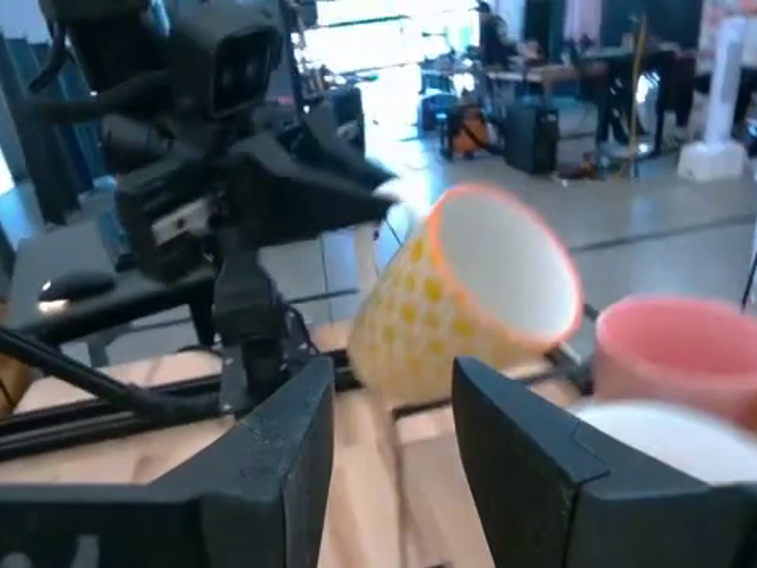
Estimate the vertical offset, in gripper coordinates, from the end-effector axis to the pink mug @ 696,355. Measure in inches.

down by 3.4 in

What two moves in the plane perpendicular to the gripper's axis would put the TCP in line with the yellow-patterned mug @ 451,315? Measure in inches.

right by 1.3 in, then down by 1.2 in

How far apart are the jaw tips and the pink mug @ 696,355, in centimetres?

around 27.6 cm

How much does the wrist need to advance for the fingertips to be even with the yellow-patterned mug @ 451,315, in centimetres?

around 10.4 cm

